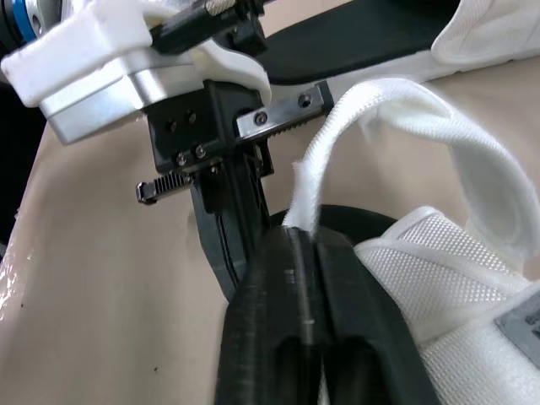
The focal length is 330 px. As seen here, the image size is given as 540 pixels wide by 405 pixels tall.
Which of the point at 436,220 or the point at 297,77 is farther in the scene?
the point at 297,77

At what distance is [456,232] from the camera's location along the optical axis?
0.107 metres

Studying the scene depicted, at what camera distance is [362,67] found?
21.5cm

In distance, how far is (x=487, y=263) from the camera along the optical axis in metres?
0.100

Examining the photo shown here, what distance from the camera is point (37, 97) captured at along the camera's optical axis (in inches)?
3.59

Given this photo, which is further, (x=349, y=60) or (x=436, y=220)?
(x=349, y=60)

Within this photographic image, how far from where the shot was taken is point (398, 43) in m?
0.214

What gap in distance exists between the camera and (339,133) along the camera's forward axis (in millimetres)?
97

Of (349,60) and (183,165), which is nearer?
(183,165)

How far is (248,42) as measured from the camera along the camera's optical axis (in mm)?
155

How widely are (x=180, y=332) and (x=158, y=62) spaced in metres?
0.163

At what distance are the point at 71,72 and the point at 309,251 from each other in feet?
0.259

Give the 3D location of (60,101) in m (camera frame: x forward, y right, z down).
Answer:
(0.093, -0.060, -0.029)

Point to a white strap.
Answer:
[396, 106]

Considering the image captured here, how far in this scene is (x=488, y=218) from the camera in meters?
0.110

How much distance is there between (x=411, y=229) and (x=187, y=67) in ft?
0.309

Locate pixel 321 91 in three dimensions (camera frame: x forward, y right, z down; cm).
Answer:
(12.7, 1.9, -4.3)

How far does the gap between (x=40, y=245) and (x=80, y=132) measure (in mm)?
216
